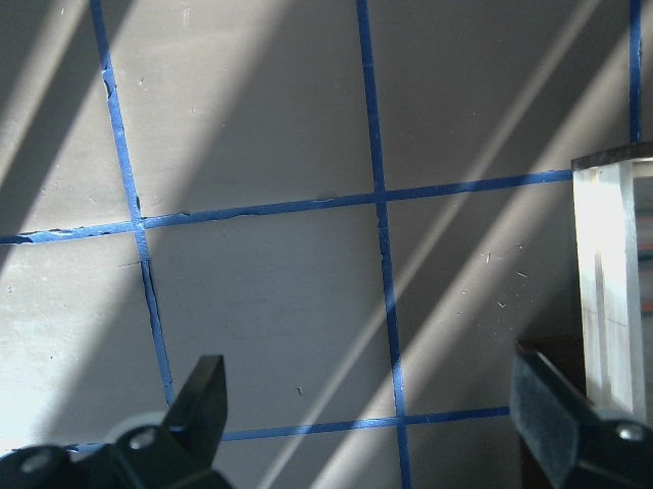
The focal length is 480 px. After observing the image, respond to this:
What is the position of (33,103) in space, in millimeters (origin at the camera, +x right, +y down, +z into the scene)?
(-282, -131, 444)

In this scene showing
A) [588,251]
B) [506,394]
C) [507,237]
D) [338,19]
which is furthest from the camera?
[506,394]

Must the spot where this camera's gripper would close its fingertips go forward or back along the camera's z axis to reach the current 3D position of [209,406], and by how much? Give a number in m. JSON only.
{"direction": "back", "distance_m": 0.034}

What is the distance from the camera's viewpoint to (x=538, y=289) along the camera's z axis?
1.530ft

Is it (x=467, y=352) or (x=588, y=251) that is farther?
(x=467, y=352)

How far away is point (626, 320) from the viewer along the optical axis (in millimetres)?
299

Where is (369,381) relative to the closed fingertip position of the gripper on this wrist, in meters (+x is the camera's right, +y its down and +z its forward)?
(0.025, 0.103, 0.330)

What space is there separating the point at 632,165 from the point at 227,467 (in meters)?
0.470

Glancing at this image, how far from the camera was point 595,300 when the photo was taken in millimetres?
337

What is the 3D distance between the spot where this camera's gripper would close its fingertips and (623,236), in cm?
22.0

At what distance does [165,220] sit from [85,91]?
0.139m

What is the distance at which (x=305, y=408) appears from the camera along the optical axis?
0.496 meters

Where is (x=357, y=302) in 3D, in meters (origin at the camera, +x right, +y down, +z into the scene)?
(0.023, 0.058, 0.473)

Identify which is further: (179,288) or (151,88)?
(179,288)

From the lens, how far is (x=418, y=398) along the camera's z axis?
49.1cm

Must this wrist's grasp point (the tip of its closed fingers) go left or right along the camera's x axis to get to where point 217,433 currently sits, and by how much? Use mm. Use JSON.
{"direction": "left", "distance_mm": 44}

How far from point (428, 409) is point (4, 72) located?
52.4 cm

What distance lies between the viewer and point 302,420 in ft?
1.637

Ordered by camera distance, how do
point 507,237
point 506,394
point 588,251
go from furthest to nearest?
point 506,394
point 507,237
point 588,251

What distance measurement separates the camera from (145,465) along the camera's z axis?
88 millimetres

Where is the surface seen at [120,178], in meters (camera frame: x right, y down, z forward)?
(-0.204, -0.062, 0.455)

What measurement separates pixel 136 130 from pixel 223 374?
36.9 centimetres

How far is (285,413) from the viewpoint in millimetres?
498

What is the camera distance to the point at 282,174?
0.451 m

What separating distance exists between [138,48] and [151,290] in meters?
0.229

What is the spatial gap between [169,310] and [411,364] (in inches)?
9.84
